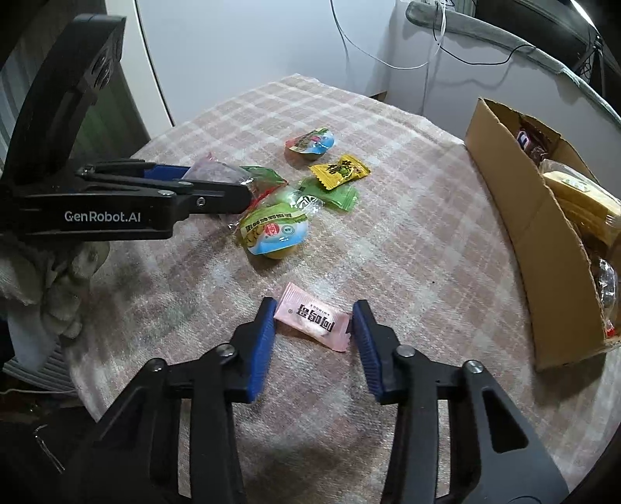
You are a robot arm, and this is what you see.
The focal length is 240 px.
* **far object the spot at x=396, y=320 vs the spot at x=402, y=212:** the spot at x=402, y=212
* **viewer distance to the spot at x=500, y=346:** 0.105 m
* **closer to viewer the spot at x=206, y=148 vs the spot at x=254, y=203:** the spot at x=254, y=203
* **the spot at x=250, y=96-the spot at x=467, y=290 closer to camera:** the spot at x=467, y=290
